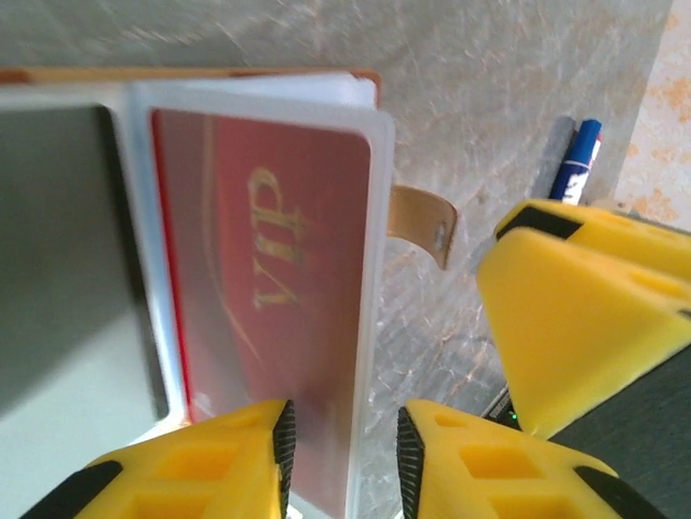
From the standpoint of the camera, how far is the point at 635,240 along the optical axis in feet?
0.367

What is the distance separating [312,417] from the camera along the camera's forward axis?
0.307 ft

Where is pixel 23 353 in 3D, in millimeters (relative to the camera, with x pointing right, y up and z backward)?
(-70, -20, -92)

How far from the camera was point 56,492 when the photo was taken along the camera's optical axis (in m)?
0.057

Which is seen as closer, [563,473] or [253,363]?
[563,473]

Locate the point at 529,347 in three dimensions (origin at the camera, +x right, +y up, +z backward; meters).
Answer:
(0.038, -0.017, -0.084)

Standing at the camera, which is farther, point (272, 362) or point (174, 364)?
point (174, 364)

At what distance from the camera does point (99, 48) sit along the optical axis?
88 millimetres

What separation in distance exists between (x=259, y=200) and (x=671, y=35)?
579 millimetres

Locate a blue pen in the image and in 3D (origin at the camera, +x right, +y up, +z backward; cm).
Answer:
[578, 151], at (17.8, 8.1, -31.6)

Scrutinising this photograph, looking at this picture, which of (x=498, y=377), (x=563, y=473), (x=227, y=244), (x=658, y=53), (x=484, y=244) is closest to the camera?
(x=563, y=473)

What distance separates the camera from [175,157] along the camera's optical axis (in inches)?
3.48

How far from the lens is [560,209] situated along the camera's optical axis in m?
0.119

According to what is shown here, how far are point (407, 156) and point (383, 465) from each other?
19.3 cm

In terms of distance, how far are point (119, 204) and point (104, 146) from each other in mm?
13

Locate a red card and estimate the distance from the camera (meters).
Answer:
[271, 314], 0.090 meters

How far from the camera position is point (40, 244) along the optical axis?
8.9cm

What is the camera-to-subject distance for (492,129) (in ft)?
0.741

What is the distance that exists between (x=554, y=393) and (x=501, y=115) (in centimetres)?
18.9
